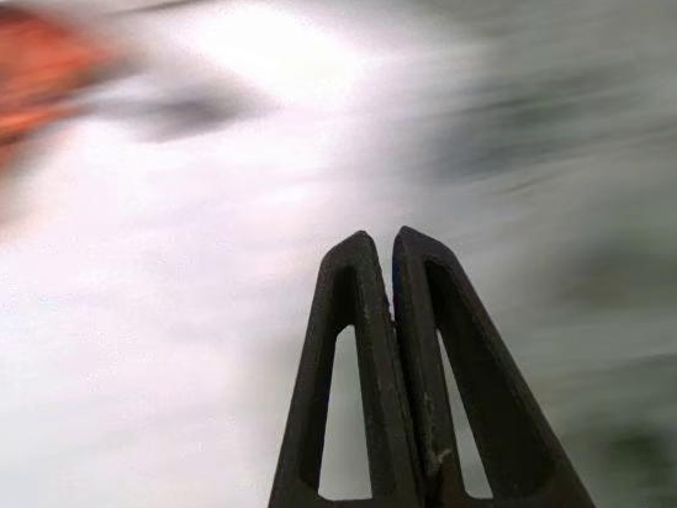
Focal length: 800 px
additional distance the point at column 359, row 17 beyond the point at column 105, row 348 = 25.9 centimeters
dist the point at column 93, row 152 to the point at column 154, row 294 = 18.4 centimeters
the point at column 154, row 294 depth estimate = 58.5 centimeters
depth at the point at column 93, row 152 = 70.2 centimeters
